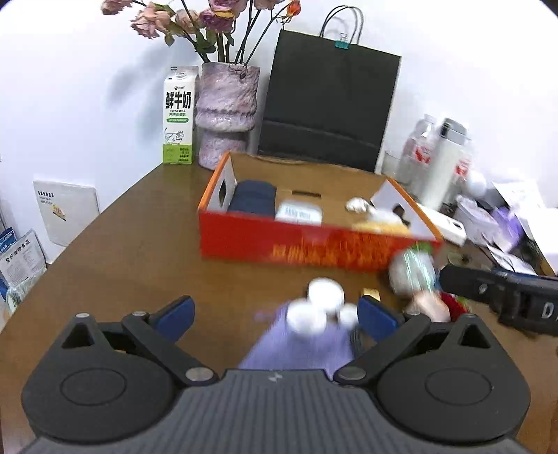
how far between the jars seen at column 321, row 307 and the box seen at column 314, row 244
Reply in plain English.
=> Best guess: 7.9 centimeters.
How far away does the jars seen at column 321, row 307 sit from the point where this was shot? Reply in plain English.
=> Its depth is about 26.2 centimeters.
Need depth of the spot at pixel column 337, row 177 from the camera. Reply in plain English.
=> Looks like 50.1 centimeters.
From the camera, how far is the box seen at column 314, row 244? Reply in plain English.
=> Maybe 30.8 centimeters.
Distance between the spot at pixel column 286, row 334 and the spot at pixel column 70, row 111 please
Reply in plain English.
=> 93.8 centimeters or so.
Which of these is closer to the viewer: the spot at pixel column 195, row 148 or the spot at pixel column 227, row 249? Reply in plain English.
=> The spot at pixel column 227, row 249 is closer.
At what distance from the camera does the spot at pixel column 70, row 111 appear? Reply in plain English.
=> It's roughly 59.5 centimeters from the lens.
